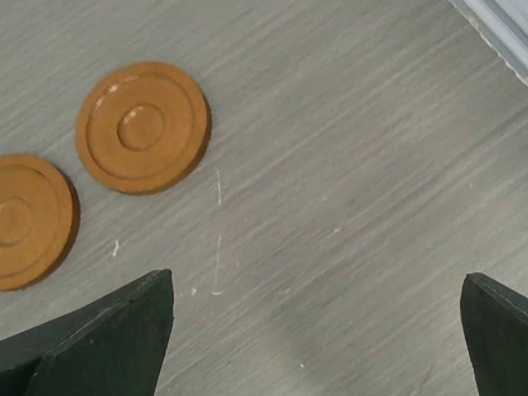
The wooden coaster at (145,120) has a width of 107 mm.
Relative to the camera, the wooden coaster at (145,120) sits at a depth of 391 mm.
